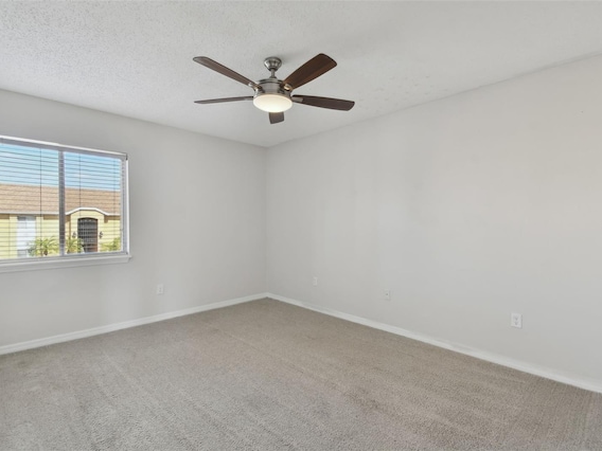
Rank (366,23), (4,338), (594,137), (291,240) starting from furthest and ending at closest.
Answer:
(291,240) → (4,338) → (594,137) → (366,23)

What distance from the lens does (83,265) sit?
3.34m

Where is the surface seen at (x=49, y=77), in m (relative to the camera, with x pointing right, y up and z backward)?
(-2.11, 1.24, -2.63)

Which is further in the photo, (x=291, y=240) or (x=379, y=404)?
(x=291, y=240)

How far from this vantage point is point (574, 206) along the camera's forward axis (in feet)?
7.74

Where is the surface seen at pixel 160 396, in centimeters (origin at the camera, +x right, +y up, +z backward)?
(-99, -121, -221)

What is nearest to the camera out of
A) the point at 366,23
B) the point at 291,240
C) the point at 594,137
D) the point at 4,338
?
the point at 366,23

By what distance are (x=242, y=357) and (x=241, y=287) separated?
1956 mm

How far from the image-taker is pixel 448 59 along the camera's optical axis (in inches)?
92.3

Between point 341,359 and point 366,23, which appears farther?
point 341,359

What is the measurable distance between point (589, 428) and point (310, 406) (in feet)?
5.51

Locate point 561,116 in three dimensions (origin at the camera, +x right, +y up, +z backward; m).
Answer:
(2.02, 0.84, -2.41)

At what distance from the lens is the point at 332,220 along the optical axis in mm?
4130

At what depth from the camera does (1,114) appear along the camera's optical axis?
288 cm

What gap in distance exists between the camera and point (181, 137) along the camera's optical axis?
408 cm

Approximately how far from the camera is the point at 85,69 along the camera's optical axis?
2483mm

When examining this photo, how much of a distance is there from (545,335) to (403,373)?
1.17 meters

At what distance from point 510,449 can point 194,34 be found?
10.1ft

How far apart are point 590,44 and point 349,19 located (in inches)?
67.4

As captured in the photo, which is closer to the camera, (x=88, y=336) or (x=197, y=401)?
(x=197, y=401)

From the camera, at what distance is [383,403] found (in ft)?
6.93

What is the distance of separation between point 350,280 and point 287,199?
5.17ft

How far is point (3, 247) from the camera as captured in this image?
9.67ft
